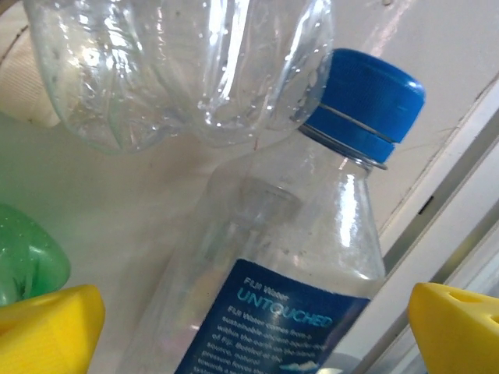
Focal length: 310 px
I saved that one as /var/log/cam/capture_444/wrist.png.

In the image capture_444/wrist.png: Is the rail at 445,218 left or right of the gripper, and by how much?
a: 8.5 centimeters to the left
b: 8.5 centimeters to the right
b
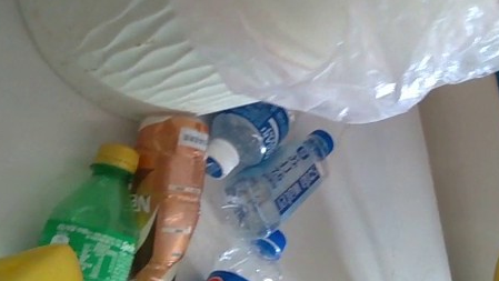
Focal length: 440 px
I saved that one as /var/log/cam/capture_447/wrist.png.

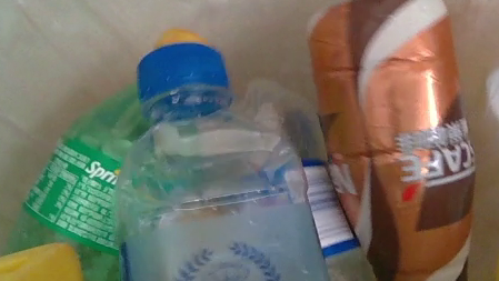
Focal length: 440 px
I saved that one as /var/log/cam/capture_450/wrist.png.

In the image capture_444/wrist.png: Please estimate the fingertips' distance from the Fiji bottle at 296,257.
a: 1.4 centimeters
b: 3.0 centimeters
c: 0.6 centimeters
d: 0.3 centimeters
b
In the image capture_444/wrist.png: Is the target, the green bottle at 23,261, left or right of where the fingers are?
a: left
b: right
a
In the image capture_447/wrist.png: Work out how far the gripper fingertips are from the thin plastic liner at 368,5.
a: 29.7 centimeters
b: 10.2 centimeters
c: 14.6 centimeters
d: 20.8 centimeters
b
